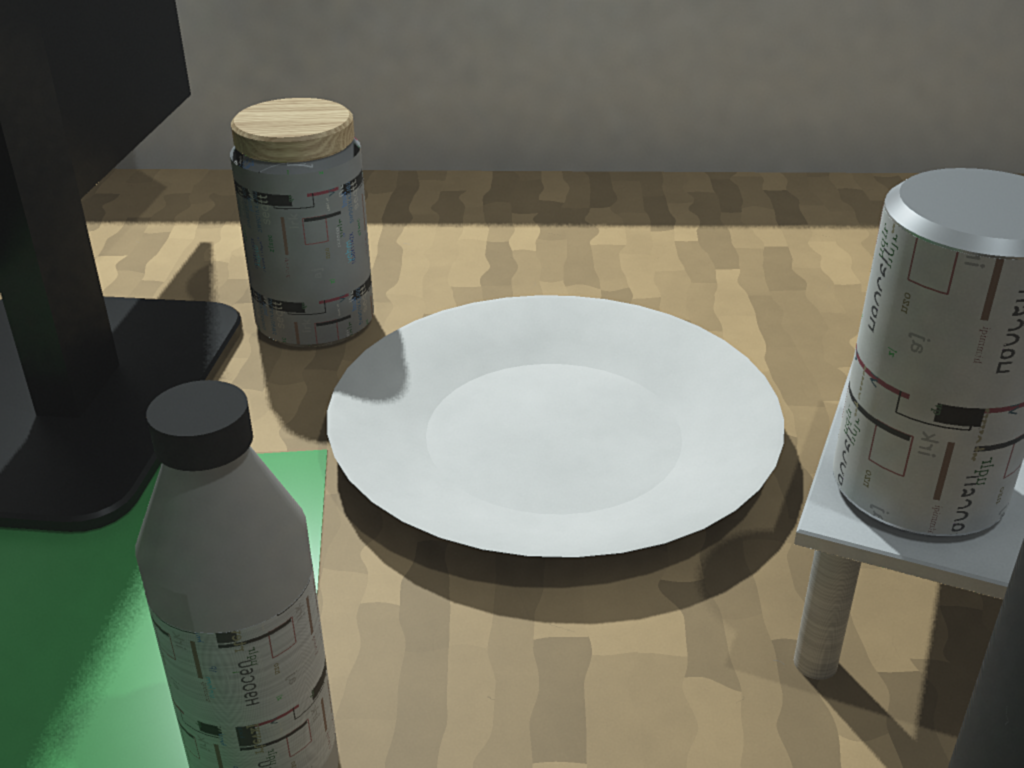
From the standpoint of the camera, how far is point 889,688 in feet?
1.508

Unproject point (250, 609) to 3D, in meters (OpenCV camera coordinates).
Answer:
(-0.083, 0.071, 0.348)

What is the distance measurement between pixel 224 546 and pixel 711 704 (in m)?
0.221

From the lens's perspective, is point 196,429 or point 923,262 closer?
point 196,429

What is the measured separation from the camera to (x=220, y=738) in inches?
14.86

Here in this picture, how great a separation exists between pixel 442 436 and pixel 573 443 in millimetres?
72

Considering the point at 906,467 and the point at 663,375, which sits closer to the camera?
the point at 906,467

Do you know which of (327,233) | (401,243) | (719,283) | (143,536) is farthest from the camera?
(401,243)

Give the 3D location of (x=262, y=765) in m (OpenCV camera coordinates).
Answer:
(-0.087, 0.134, 0.387)

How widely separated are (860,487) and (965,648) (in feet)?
0.391

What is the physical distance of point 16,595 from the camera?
1.659ft

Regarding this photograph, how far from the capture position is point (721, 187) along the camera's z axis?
896 millimetres

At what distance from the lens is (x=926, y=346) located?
0.369m

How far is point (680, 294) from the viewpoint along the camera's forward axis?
29.35 inches

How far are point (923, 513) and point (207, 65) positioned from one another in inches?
27.26

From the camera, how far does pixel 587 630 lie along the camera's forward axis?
48.8 centimetres

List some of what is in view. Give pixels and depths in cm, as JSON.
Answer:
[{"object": "plate", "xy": [555, 426], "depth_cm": 61.1}, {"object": "jar", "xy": [303, 220], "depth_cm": 63.6}]

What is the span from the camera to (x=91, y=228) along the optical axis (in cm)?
83.6
